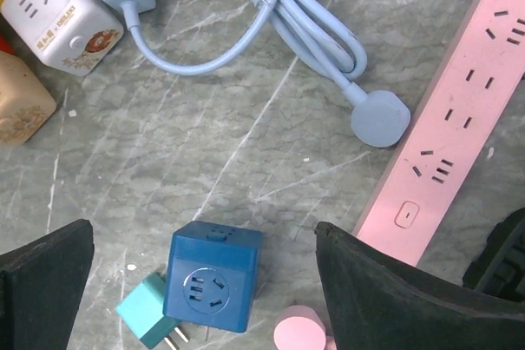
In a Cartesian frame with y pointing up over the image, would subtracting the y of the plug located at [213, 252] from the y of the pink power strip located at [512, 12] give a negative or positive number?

positive

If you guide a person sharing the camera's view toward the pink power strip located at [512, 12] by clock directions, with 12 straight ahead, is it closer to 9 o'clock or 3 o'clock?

3 o'clock

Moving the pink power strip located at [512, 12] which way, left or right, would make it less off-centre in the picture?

left

